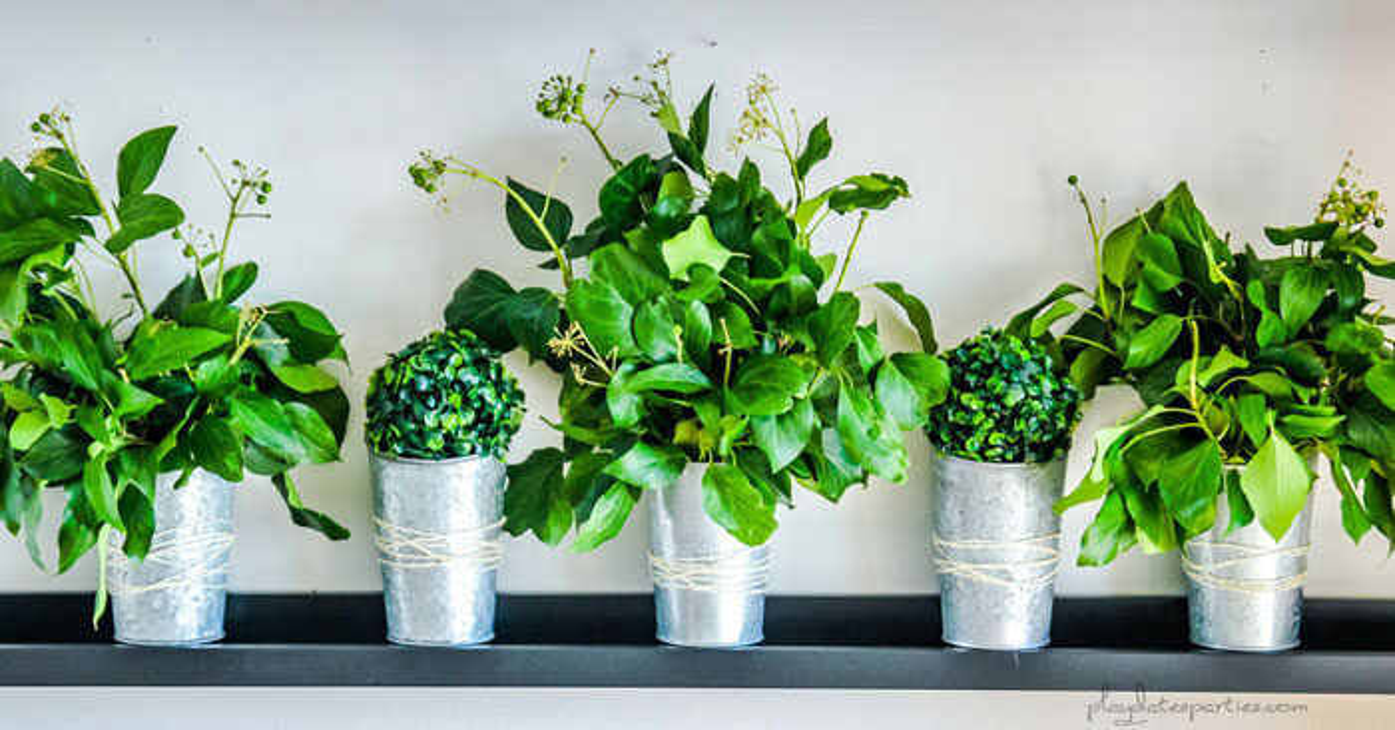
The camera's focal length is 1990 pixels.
**Need the bigger of the white string tie @ (437,547) and the metal bucket @ (997,549).**
metal bucket

**What distance separates the large green leaf @ (1276,485) from the camera? Answer in feet. Digits only.**
4

**Looking at the picture, what's the actual width of the green foliage arrangement @ (698,326)? Answer in feet. Digits only.**
1

